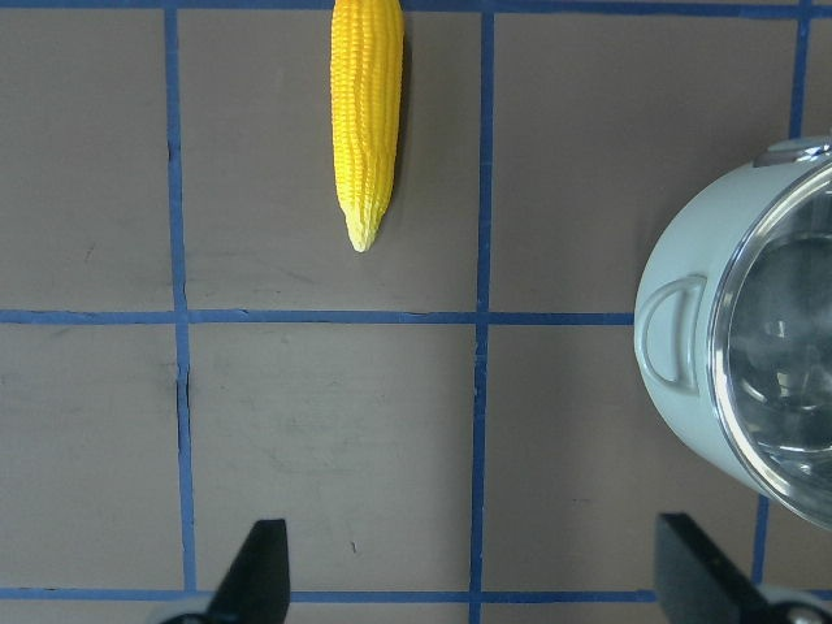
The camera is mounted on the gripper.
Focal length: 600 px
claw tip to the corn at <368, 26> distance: 35.9 centimeters
